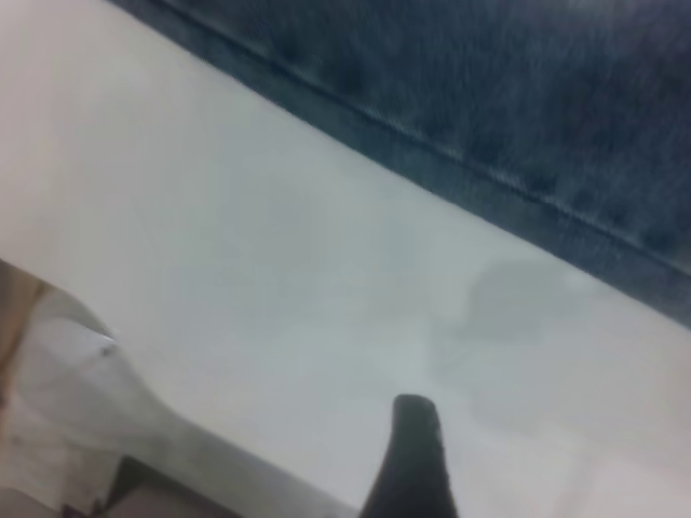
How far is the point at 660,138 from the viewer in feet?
0.62

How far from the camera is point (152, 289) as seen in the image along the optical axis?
9.62 inches

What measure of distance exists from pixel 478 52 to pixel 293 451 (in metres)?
0.15

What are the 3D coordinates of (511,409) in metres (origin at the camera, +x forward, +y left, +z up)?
(0.216, -0.056, -0.047)

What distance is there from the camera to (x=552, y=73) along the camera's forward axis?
0.19 meters

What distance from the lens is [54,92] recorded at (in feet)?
0.79

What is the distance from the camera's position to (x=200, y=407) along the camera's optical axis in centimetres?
25.0

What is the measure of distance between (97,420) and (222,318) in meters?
0.07

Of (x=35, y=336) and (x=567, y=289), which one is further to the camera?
(x=35, y=336)

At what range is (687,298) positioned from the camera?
0.633ft

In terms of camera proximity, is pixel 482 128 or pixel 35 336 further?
pixel 35 336

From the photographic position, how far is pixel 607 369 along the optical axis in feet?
0.67

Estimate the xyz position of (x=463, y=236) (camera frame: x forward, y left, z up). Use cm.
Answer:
(20.9, -3.9, 0.9)

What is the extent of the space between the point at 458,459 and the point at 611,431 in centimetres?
5.0

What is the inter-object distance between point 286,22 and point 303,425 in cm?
13.9

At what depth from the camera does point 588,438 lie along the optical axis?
0.21 meters

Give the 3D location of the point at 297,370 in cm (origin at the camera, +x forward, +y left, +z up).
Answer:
(23.4, 1.5, -3.8)

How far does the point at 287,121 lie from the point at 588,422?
13.7cm

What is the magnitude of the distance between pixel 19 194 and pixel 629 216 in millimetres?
215

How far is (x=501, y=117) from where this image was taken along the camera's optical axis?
0.20 metres
